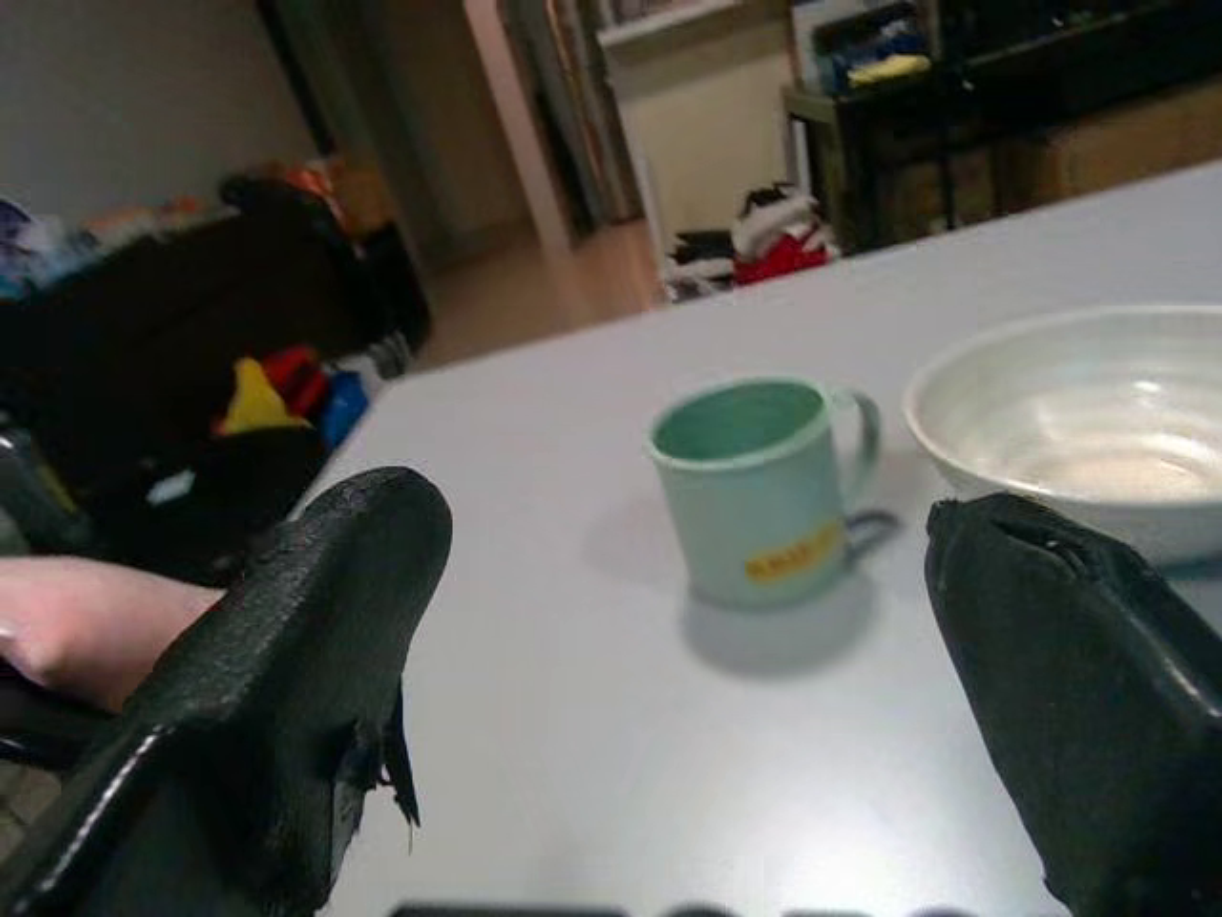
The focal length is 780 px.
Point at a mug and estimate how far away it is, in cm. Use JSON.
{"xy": [783, 543], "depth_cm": 32.6}
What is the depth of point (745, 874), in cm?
24.6
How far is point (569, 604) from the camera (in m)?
0.389
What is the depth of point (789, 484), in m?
0.314
